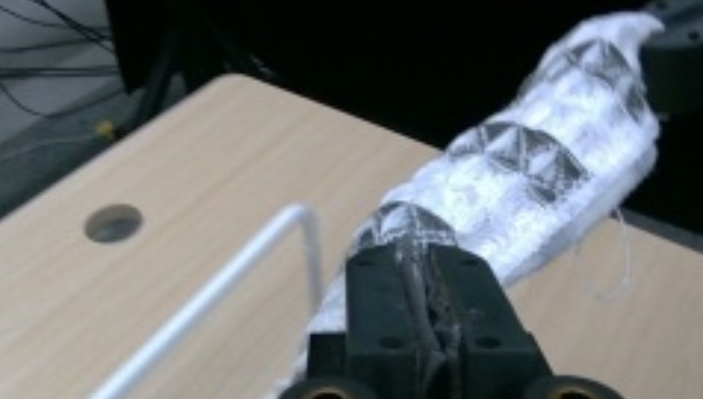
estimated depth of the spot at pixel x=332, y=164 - 24.1 inches
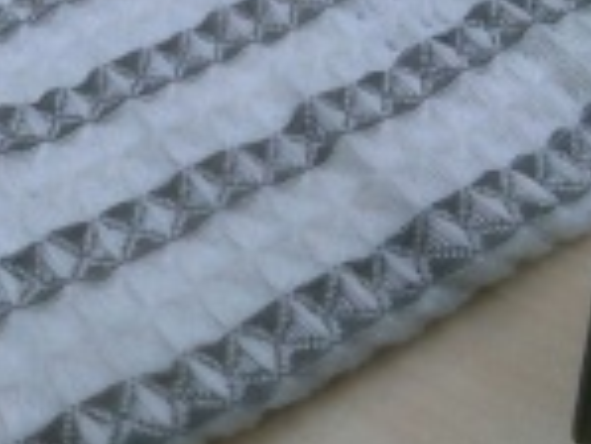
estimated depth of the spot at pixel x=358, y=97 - 7.3 inches
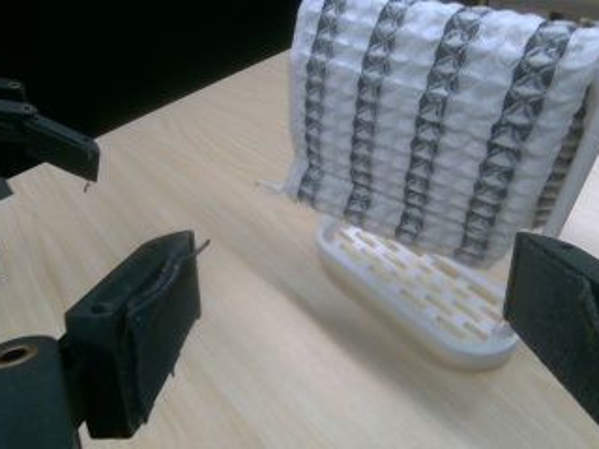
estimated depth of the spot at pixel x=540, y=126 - 5.8 inches
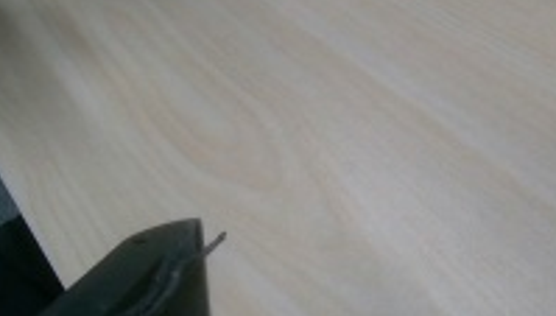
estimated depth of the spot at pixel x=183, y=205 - 7.3 inches
